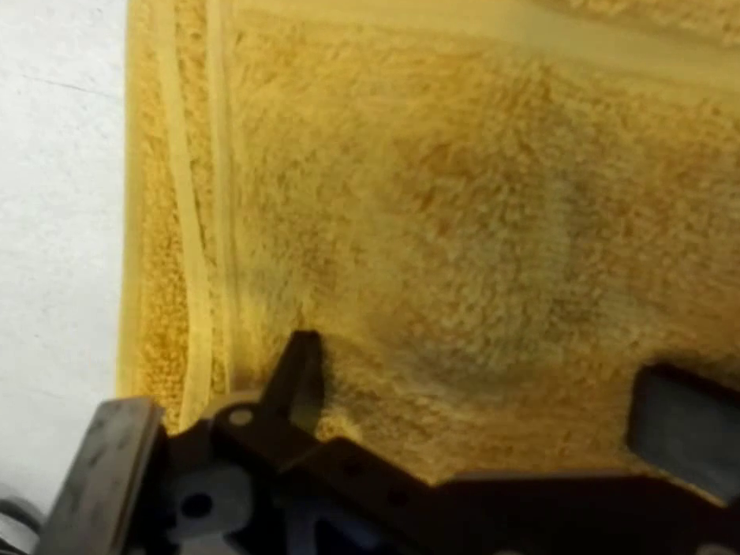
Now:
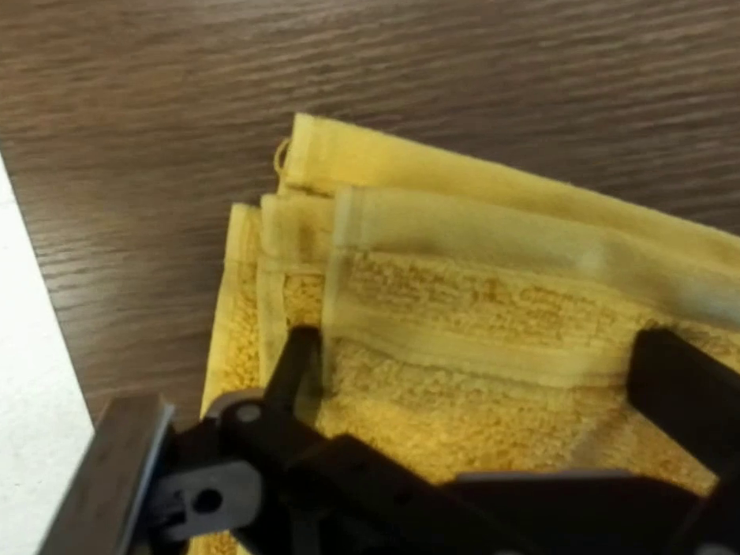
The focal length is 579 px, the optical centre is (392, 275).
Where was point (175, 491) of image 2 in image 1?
on the gripper
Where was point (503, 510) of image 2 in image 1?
on the gripper
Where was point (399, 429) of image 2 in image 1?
out of view
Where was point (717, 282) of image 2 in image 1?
out of view
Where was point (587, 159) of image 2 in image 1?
out of view
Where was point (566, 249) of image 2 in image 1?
out of view
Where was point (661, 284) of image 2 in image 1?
out of view
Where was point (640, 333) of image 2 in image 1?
out of view
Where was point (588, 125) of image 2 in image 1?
out of view
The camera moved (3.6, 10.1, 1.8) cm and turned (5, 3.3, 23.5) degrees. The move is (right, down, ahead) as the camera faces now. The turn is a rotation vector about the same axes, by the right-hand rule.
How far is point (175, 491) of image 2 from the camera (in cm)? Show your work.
Match in image 1: it moves with the camera, so can't triangulate
Depth by eye ≈ 9.8 cm
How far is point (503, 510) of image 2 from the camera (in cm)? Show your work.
Match in image 1: it moves with the camera, so can't triangulate
Depth by eye ≈ 8.7 cm
